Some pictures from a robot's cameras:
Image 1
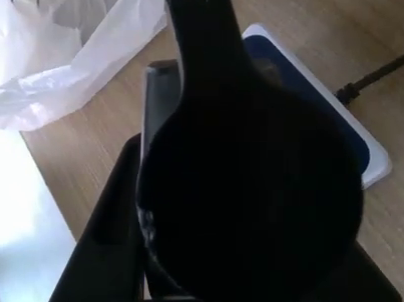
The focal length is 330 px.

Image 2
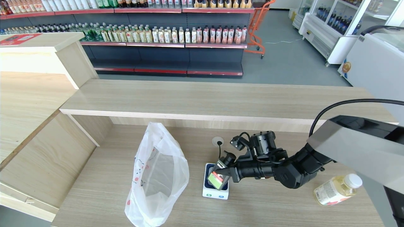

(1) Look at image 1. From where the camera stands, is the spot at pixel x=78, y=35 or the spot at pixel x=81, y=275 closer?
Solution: The spot at pixel x=81, y=275
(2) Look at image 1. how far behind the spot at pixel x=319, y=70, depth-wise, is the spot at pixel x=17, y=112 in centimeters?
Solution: 4.4 centimeters
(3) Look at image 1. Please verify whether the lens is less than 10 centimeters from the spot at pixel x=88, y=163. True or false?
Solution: False
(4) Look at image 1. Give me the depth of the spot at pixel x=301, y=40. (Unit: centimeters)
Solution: 22.0 centimeters
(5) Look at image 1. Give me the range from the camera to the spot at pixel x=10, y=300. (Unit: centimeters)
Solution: 143.4 centimeters
